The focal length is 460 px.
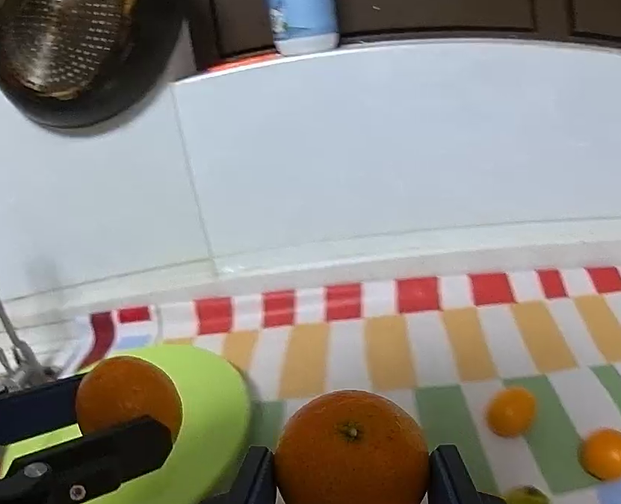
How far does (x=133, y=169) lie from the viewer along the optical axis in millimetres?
441

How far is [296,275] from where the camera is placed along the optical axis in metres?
0.46

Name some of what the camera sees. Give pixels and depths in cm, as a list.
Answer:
- pan (81, 22): 33.8 cm

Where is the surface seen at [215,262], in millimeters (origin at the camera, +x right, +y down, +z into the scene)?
(-100, 9, 480)

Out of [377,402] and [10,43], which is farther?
[10,43]

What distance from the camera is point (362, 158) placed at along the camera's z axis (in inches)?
16.86

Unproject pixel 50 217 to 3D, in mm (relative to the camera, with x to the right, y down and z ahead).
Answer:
(-294, -50, 464)

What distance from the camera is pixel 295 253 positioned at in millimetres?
470

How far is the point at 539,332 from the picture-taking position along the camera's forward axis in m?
0.37

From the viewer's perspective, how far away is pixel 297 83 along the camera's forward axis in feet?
1.32

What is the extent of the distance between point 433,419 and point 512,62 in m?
0.33

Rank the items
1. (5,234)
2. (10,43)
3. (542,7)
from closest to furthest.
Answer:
(10,43) < (542,7) < (5,234)

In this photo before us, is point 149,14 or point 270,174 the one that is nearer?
point 149,14

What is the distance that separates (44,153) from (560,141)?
53.1 cm

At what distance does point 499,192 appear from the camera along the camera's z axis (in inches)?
17.01

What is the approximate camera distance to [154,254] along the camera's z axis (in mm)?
480

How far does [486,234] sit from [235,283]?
262 millimetres

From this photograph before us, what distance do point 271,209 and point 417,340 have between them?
0.619ft
